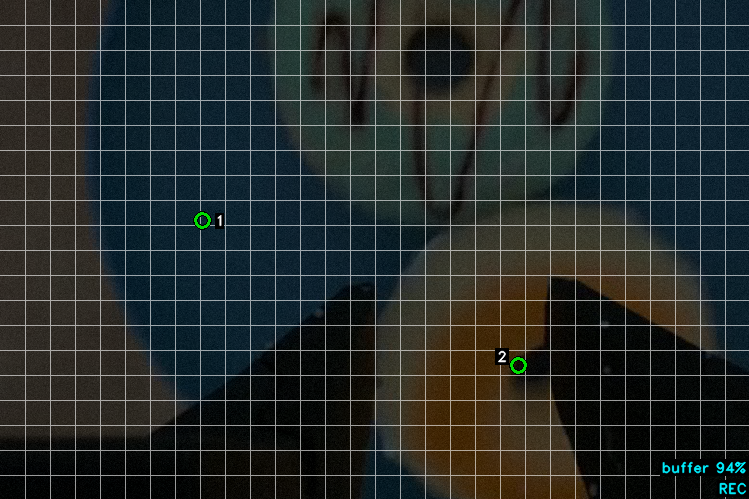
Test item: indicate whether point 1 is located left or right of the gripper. left
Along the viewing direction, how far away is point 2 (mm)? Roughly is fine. 151 mm
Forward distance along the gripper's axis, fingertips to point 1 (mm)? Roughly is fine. 77 mm
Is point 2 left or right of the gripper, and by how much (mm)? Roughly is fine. 19 mm right
